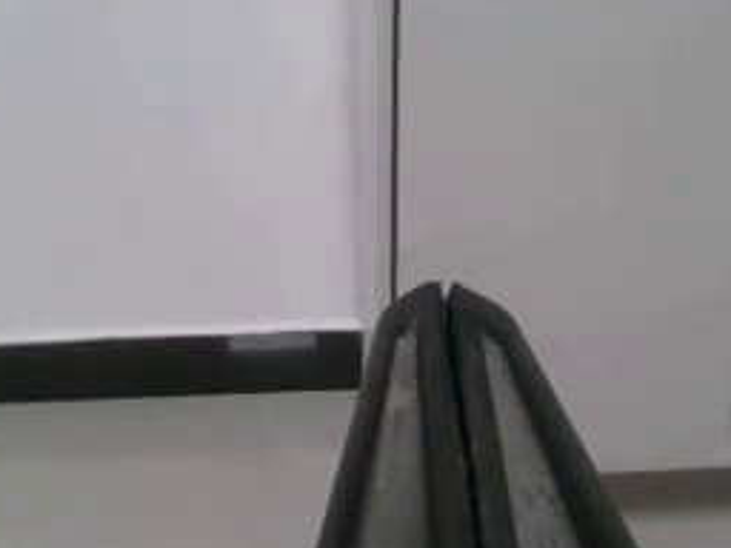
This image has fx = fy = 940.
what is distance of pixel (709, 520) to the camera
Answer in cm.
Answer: 56.0 centimetres.
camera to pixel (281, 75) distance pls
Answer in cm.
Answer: 53.5 centimetres.
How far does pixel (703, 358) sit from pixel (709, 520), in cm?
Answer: 17.5 centimetres.
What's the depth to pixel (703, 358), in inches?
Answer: 17.2 inches.
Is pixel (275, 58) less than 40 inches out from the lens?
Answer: Yes.
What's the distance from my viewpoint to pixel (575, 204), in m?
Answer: 0.383 metres.
